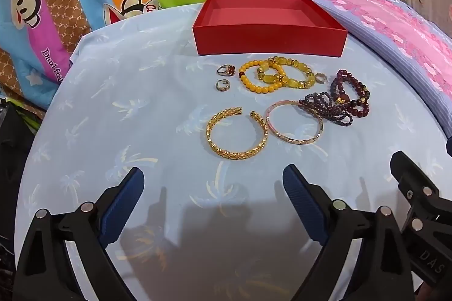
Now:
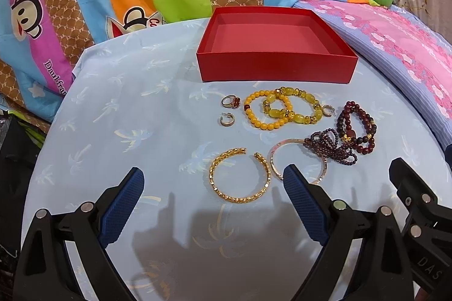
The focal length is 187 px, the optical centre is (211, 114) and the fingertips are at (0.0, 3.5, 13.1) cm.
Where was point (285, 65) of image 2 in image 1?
[278, 38]
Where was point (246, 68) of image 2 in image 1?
[240, 40]
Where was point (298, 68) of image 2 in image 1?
[290, 41]
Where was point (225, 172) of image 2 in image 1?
[222, 131]
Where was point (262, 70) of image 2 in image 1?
[255, 44]
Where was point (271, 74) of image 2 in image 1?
[265, 47]
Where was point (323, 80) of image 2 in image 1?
[315, 53]
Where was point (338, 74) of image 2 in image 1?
[329, 47]
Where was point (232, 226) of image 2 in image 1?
[231, 183]
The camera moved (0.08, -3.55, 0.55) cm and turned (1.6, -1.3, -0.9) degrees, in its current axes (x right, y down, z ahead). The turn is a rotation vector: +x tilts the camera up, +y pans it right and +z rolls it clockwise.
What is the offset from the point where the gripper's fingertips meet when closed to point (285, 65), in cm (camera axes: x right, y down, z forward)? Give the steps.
Match in image 1: (278, 38)
Lens distortion: too large to triangulate
Depth ≈ 23.8 cm
Right of the camera ≈ 10.2 cm
Down from the camera ≈ -6.8 cm
From the fingertips = (right, down, depth) − fingertips = (10.2, -6.8, 23.8) − (0.0, 3.5, 13.1) = (10.2, -10.3, 10.7) cm
Between the fingers? no
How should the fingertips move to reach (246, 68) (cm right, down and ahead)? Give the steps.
Match in image 1: (240, 40)
Lens distortion: too large to triangulate
Depth ≈ 25.4 cm
Right of the camera ≈ 4.9 cm
Down from the camera ≈ -6.5 cm
From the fingertips = (right, down, depth) − fingertips = (4.9, -6.5, 25.4) − (0.0, 3.5, 13.1) = (4.9, -10.0, 12.3) cm
Between the fingers? no
